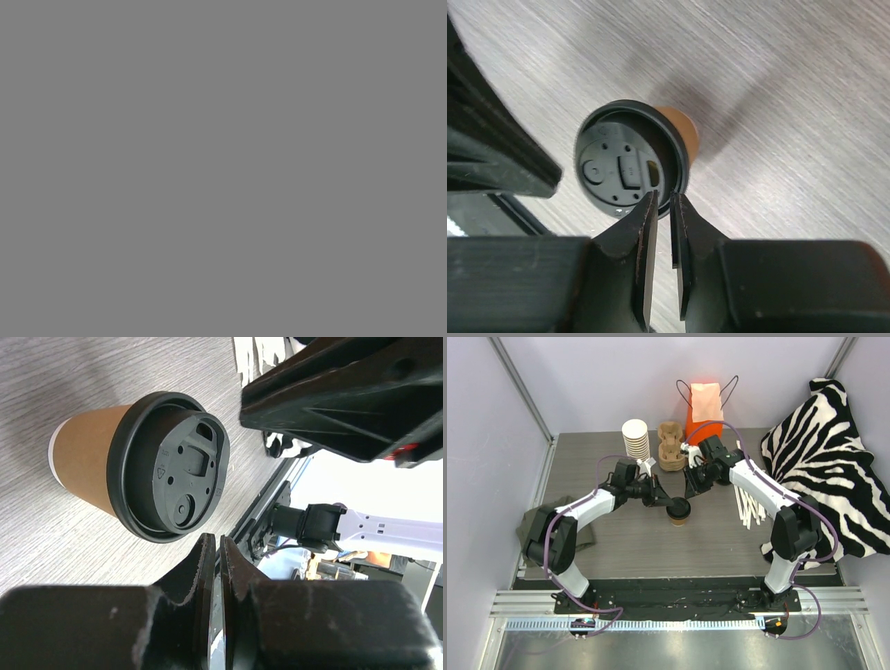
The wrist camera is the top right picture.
Depth of the lid at column 629, row 166 from the viewer? (in centimetres)
17.6 cm.
Where is the lid at column 629, row 166 left-right relative to the gripper fingers, and how far? (in centimetres)
Left: 2.4 cm.
